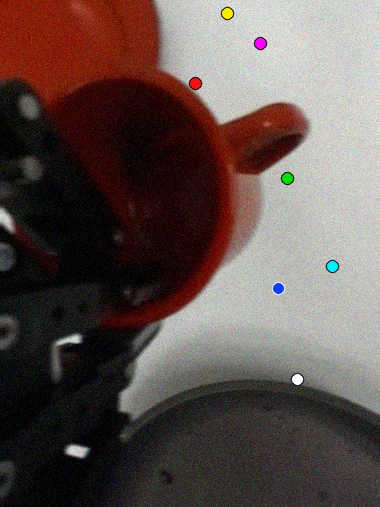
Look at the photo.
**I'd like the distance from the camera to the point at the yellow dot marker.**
Looks like 348 mm.

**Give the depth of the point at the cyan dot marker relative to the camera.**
It's 320 mm away.

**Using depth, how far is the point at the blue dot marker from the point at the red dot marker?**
About 204 mm apart.

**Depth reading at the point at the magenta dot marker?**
The camera is 339 mm from the point at the magenta dot marker.

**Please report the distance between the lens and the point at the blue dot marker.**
It's about 332 mm away.

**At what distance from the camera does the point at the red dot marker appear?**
About 355 mm from the camera.

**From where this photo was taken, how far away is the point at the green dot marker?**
331 mm from the camera.

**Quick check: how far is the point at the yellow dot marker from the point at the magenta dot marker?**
I get 46 mm.

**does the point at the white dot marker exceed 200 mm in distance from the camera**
yep

